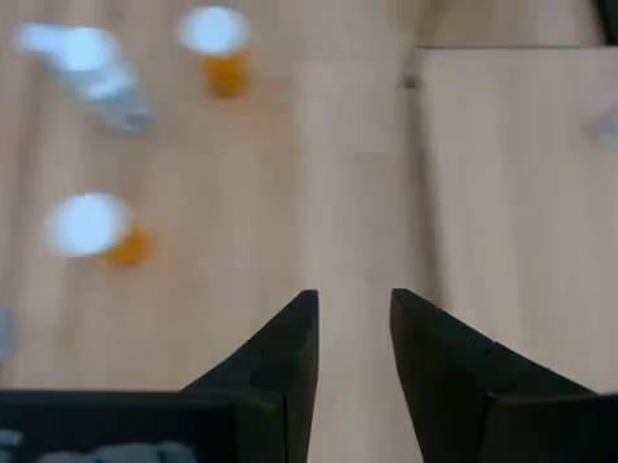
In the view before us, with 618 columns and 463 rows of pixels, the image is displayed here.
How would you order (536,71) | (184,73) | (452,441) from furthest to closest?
(184,73)
(536,71)
(452,441)

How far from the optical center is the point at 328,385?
32.3 cm

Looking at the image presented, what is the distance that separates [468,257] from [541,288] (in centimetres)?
5.7

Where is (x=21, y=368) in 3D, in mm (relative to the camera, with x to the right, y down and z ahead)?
(-226, 108, 325)

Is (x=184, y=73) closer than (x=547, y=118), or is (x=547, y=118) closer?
(x=547, y=118)

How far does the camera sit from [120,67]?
0.323m

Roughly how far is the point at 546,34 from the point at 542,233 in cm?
23.1

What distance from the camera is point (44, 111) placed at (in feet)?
1.261

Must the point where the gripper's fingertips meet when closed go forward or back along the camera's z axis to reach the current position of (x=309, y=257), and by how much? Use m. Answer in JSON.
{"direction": "forward", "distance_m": 0.241}

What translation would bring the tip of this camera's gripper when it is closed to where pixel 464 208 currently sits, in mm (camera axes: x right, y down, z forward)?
(106, -36, 205)

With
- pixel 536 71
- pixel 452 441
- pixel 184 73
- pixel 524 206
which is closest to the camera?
pixel 452 441

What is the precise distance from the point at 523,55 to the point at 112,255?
0.371 m

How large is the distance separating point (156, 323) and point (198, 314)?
0.035 meters

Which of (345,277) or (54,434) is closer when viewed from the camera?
(54,434)

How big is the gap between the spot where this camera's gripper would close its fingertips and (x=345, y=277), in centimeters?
23.8

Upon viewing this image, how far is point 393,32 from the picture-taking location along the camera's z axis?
0.409m

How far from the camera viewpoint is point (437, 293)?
342 millimetres

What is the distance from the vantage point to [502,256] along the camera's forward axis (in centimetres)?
30.5

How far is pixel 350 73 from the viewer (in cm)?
39.6

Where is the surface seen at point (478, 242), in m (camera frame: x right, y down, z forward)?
(0.126, 0.008, 0.308)

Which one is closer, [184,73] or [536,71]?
[536,71]

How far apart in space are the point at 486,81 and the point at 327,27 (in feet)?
0.541

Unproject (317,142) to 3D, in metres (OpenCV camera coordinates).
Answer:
(0.008, -0.081, 0.377)

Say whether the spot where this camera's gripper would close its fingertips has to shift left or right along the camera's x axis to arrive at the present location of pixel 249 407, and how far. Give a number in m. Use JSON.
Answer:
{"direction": "left", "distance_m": 0.017}

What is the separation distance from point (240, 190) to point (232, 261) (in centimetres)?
6.3

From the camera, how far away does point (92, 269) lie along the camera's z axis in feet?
1.135

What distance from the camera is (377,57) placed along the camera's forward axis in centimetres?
40.1
